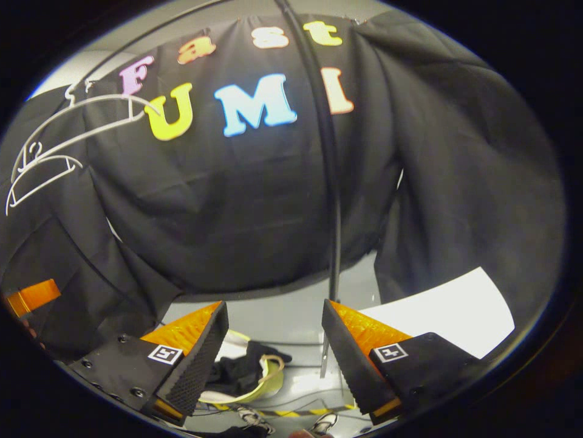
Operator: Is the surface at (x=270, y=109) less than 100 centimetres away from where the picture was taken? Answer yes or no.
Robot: yes
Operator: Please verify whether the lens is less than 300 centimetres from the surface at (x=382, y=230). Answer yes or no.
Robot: yes
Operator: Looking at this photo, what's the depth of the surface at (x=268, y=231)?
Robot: 96.6 centimetres
